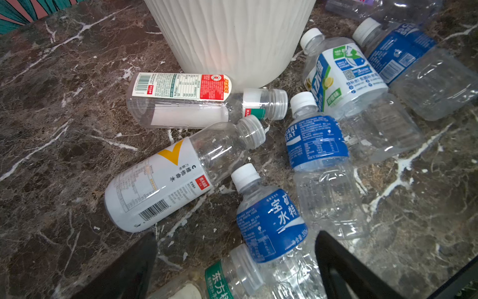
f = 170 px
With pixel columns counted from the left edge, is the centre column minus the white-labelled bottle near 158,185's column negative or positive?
Positive.
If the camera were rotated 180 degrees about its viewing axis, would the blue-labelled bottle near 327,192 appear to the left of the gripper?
Yes.
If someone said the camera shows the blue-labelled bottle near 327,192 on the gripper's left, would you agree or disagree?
Disagree.
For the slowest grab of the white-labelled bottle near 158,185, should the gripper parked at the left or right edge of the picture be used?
Right.
